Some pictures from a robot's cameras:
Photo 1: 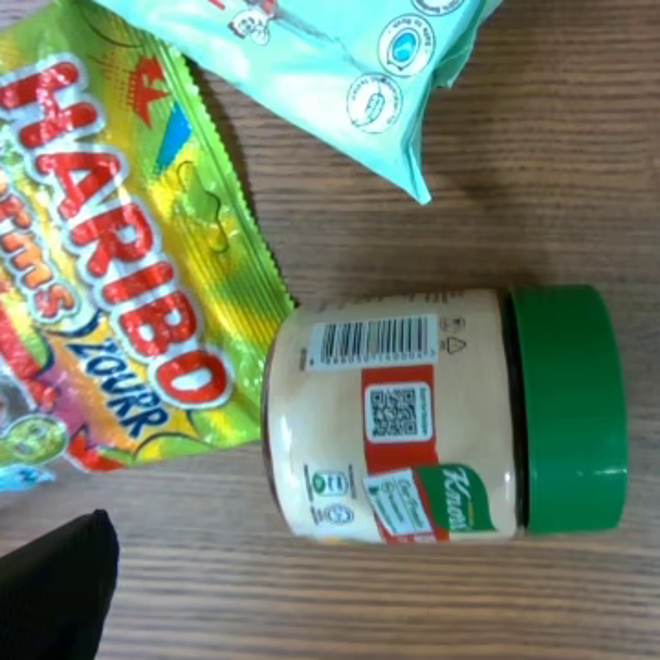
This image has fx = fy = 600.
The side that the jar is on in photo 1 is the right.
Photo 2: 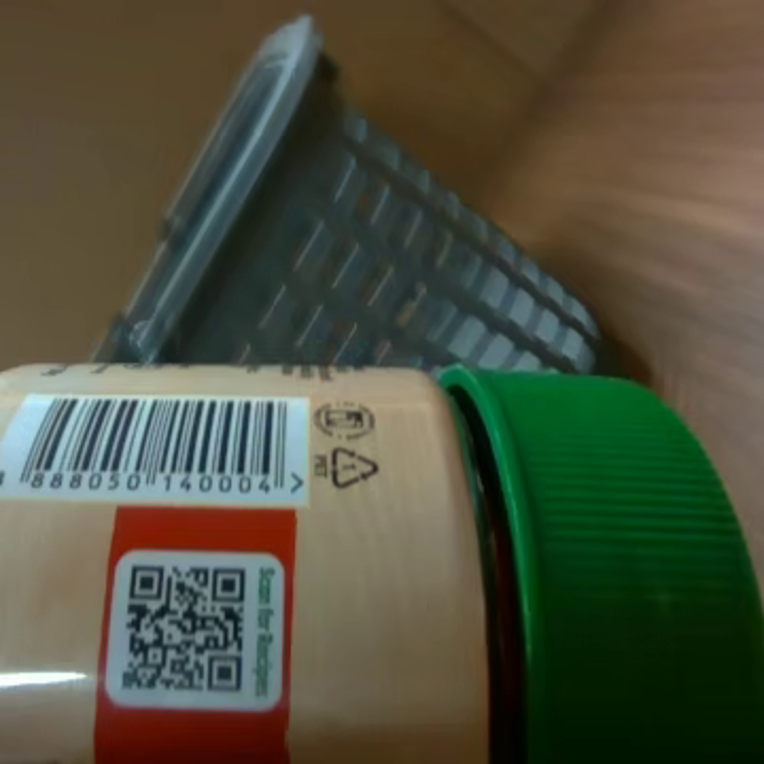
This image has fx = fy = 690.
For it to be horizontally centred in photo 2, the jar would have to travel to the right.
